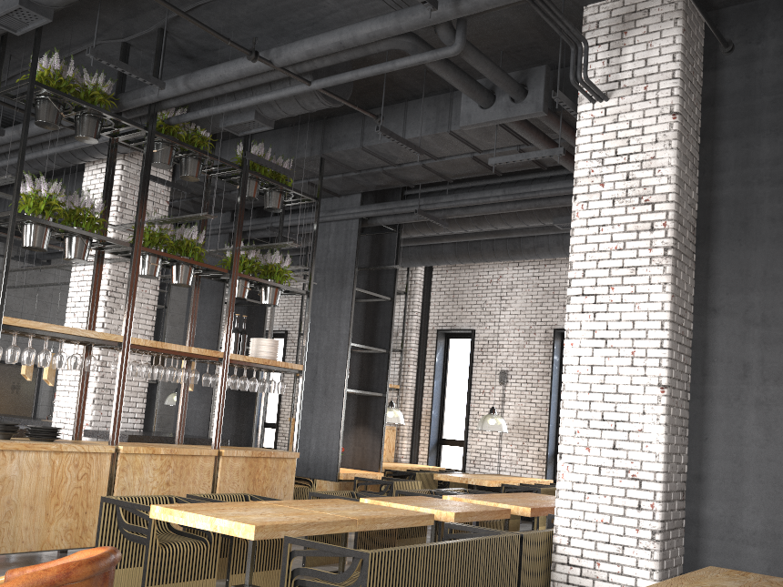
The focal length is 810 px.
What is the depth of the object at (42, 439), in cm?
698.8
